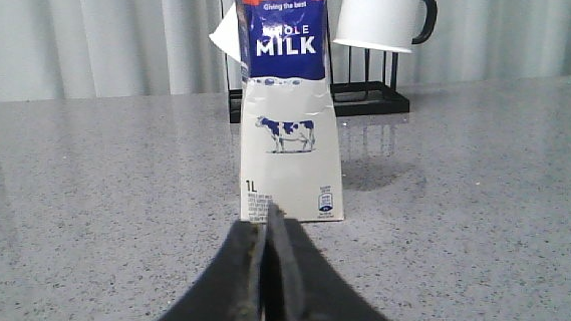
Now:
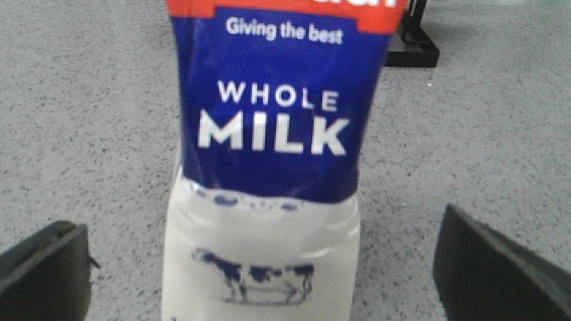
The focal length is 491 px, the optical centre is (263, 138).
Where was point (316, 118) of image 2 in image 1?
[301, 37]
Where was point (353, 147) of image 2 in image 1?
[318, 49]
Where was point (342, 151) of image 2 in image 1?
[314, 51]
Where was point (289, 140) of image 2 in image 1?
[292, 49]
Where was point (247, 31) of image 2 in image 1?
[271, 8]
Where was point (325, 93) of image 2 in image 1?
[303, 26]
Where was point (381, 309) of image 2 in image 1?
[369, 201]
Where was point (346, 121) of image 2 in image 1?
[313, 37]
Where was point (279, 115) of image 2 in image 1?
[287, 38]
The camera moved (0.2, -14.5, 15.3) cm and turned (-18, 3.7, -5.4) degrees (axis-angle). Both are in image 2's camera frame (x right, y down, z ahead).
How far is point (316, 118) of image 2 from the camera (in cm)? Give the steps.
Same point in image 1: (301, 37)
Lens distortion: small
Corrected for the turn = (301, 37) rotated by (18, -3.7, 5.4) degrees = (290, -137)
Parallax in y = -137 - 118 = -255 px
Pixels from centre = -137 - 138 = -275 px
Depth = (focal length * move down - pixels from centre * move ahead) / parallax = (491 * (-14.5) - (-275) * 15.3) / (-255) = (-7119.5 - (-4207.5)) / (-255) = -2912 / (-255) = 11.4 cm
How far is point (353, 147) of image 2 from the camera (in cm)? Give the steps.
Same point in image 1: (318, 49)
Lens distortion: small
Corrected for the turn = (318, 49) rotated by (18, -3.7, 5.4) degrees = (307, -120)
Parallax in y = -120 - 147 = -267 px
Pixels from centre = -120 - 138 = -258 px
Depth = (focal length * move down - pixels from centre * move ahead) / parallax = (491 * (-14.5) - (-258) * 15.3) / (-267) = (-7119.5 - (-3947.4)) / (-267) = -3172.1 / (-267) = 11.9 cm
